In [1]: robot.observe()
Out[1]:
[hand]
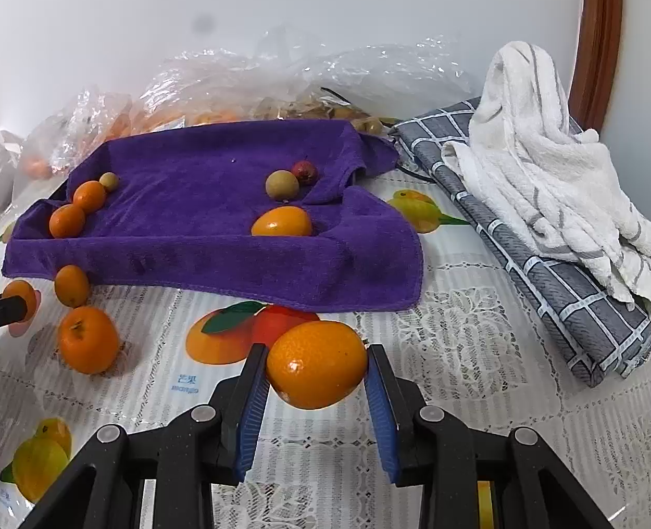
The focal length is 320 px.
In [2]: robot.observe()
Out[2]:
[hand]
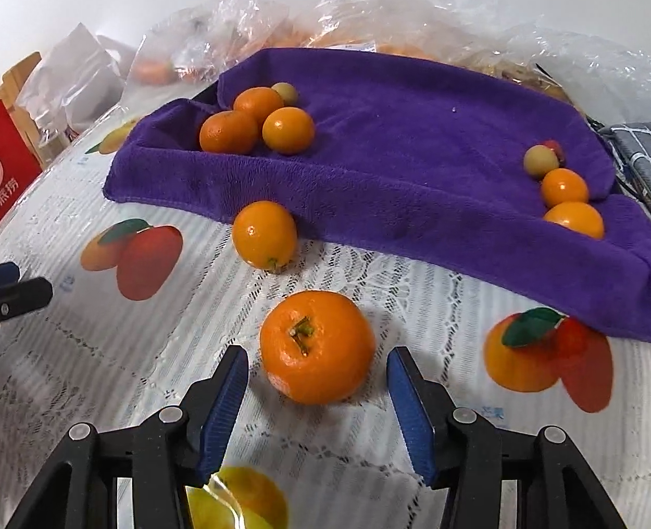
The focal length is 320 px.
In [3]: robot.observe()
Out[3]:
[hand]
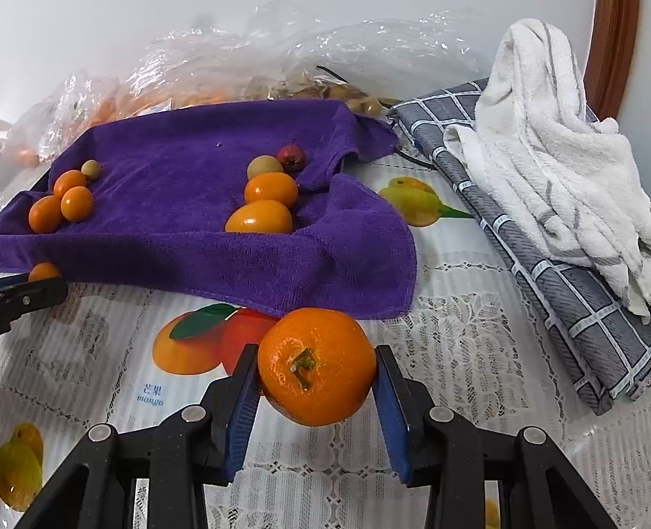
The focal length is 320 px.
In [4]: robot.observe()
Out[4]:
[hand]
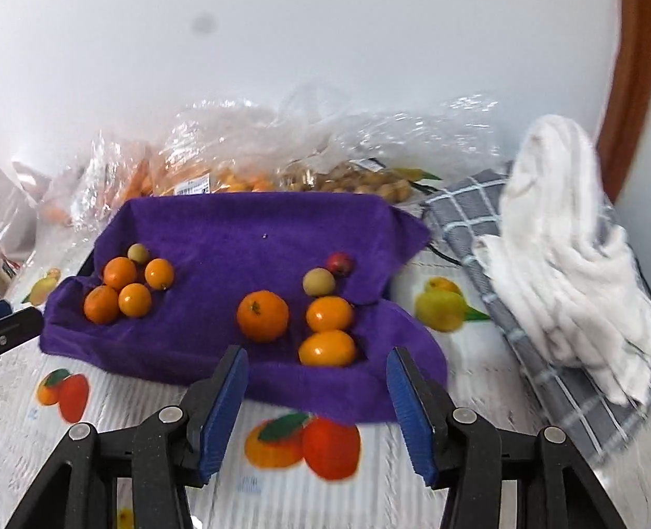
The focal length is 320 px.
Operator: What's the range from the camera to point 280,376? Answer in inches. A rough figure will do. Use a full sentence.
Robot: The distance from the camera to point 280,376 is 8 inches.
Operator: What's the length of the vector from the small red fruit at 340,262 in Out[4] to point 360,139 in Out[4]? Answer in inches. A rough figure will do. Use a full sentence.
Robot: As the crow flies, the small red fruit at 340,262 in Out[4] to point 360,139 in Out[4] is 5 inches.
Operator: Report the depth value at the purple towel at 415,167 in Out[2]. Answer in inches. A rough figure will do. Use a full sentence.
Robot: The purple towel at 415,167 in Out[2] is at a depth of 8 inches.
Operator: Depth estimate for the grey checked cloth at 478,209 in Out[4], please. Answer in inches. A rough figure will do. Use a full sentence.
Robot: The z-distance from the camera to the grey checked cloth at 478,209 in Out[4] is 12 inches.
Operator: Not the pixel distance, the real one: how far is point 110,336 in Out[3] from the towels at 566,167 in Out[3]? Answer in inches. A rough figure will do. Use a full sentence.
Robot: Point 110,336 in Out[3] and the towels at 566,167 in Out[3] sit about 12 inches from each other.
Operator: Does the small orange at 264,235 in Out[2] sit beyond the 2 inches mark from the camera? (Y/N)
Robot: Y
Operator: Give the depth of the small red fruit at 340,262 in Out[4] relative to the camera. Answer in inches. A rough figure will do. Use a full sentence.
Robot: From the look of it, the small red fruit at 340,262 in Out[4] is 12 inches from the camera.
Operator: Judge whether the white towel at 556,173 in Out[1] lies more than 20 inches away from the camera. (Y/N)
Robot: N
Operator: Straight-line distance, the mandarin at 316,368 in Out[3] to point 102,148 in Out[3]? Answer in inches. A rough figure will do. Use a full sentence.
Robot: The estimated distance from point 102,148 in Out[3] to the mandarin at 316,368 in Out[3] is 15 inches.
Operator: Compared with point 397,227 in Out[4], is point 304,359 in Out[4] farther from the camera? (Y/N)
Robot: N
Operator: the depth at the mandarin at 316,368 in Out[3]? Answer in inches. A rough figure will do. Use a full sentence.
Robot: Seen from the camera, the mandarin at 316,368 in Out[3] lies at a depth of 4 inches.
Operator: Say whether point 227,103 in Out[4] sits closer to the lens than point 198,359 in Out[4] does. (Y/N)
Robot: N
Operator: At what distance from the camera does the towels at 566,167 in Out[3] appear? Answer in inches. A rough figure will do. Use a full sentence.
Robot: The camera depth at the towels at 566,167 in Out[3] is 6 inches.
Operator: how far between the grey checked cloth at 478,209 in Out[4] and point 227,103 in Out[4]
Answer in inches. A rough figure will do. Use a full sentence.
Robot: Going straight from the grey checked cloth at 478,209 in Out[4] to point 227,103 in Out[4] covers 13 inches.
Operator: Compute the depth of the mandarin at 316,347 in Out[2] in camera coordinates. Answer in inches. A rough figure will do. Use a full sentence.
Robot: The mandarin at 316,347 in Out[2] lies at roughly 4 inches from the camera.
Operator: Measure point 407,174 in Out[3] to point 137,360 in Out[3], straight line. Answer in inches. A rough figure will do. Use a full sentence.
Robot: From point 407,174 in Out[3] to point 137,360 in Out[3] it is 10 inches.
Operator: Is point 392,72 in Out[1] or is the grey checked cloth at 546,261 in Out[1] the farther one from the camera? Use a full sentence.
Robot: Between the grey checked cloth at 546,261 in Out[1] and point 392,72 in Out[1], the one that lies farther from the camera is point 392,72 in Out[1].
